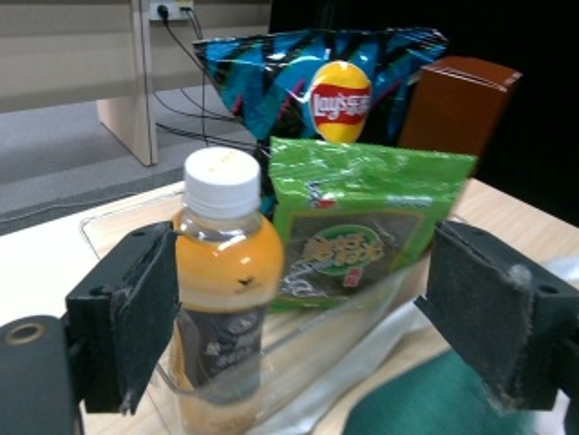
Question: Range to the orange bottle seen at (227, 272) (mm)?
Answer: It's about 160 mm away.

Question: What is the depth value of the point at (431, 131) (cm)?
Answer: Estimated at 25.5 cm.

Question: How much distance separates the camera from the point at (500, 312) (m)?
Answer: That's 0.077 m.

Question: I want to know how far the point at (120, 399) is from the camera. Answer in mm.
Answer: Looks like 70 mm.

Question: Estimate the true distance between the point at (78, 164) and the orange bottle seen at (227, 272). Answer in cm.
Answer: Close to 170.4 cm.

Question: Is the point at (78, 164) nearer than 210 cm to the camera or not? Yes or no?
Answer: Yes

